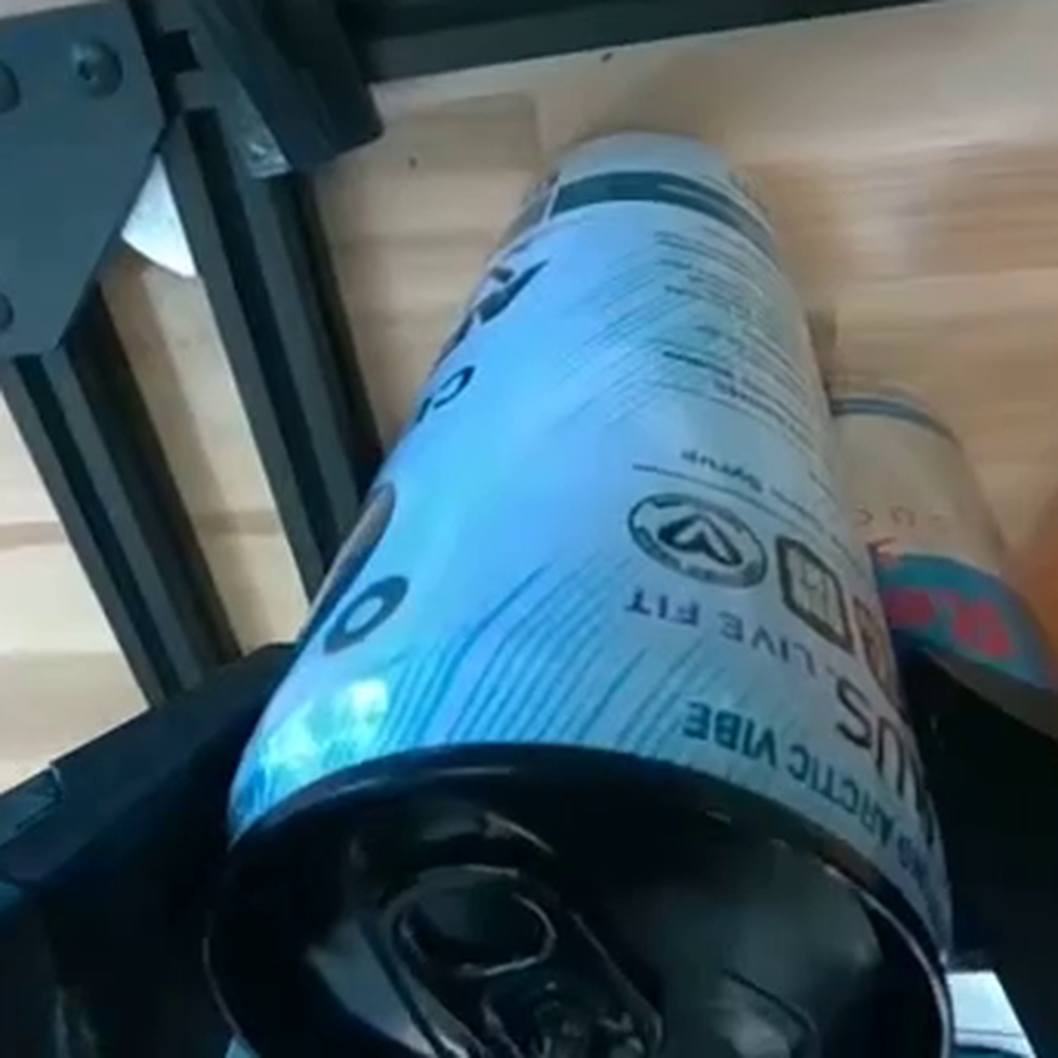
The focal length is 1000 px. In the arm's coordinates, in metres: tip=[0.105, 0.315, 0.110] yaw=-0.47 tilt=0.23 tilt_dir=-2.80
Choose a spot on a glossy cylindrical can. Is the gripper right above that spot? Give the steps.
Glossy cylindrical can: at (587, 852)
Spot straight below the gripper: (609, 687)
Gap right in the picture ≈ 0.001 m
Gap up in the picture ≈ 0.016 m (as if seen from straight overhead; perspective puts the point's pixel below the landing spot)
Picture right, in the arm's axes = (cos(yaw), sin(yaw)) = (cos(-0.47), sin(-0.47)) = (0.892, -0.453)
Picture up, in the arm's axes = (-sin(yaw), cos(yaw)) = (0.453, 0.892)
Move = gap right × picture right + gap up × picture up = 0.001 × (0.892, -0.453) + 0.016 × (0.453, 0.892) = (0.008, 0.014) m
Goal = tip + move = (0.105, 0.315) + (0.008, 0.014) = (0.113, 0.329) m
Distance to move = √(0.008² + 0.014²) = 0.016 m
Lined up (within 0.02 m)? 0.016 < 0.02, so yes
